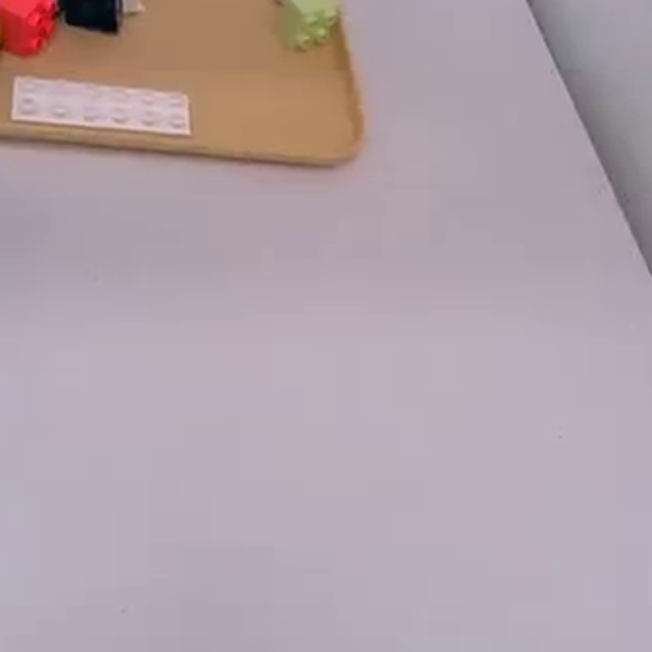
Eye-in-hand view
### If the wrist turned the camera toward the long white block located at (100, 108), would it be turning right or left?
Left.

### If I put my fingers on the left side of the long white block located at (100, 108), from the camera's view, are they between the long white block located at (100, 108) and the light green block located at (309, 16)?
No.

